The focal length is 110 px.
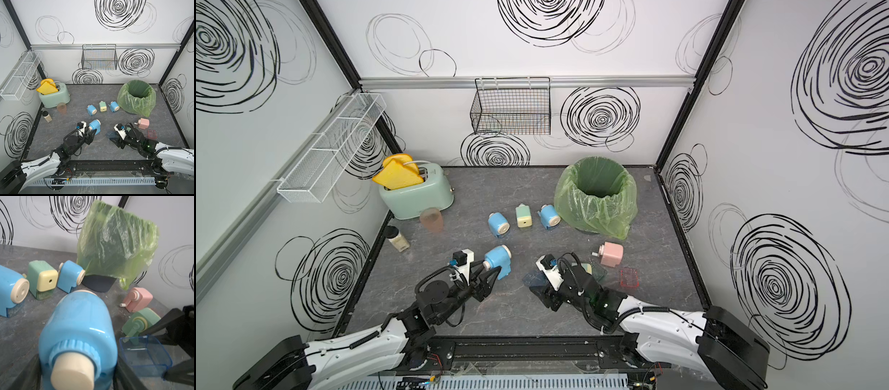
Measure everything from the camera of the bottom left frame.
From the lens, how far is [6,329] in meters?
0.189

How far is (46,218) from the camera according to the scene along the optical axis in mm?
517

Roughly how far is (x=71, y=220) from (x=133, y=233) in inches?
17.67

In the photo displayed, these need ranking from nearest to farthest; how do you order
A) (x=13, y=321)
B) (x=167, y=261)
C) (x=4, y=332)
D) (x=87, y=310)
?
1. (x=87, y=310)
2. (x=4, y=332)
3. (x=13, y=321)
4. (x=167, y=261)

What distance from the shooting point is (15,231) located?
0.451m

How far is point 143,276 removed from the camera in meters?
0.766

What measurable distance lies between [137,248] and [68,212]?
1.506 feet

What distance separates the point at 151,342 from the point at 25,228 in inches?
24.05

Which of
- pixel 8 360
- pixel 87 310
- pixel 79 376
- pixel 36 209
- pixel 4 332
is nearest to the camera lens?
pixel 79 376

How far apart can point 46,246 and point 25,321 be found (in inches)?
19.49

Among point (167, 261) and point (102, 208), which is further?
point (167, 261)

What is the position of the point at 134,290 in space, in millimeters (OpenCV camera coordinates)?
(124, -7, 423)

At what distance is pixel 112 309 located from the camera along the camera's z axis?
412 millimetres

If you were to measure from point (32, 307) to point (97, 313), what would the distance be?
23.3 cm

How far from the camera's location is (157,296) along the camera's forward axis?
2.392ft

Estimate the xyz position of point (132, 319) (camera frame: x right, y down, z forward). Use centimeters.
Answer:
(8.7, 6.5, 31.1)

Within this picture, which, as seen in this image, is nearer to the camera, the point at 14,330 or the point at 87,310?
the point at 87,310

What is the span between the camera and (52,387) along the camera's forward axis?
0.056m

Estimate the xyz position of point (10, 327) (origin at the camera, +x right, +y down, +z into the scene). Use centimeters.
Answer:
(-17.2, 6.4, 19.6)

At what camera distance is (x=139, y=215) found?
0.743 metres

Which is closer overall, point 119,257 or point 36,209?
point 119,257

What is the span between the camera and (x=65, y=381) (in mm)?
59

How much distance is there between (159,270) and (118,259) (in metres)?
0.466
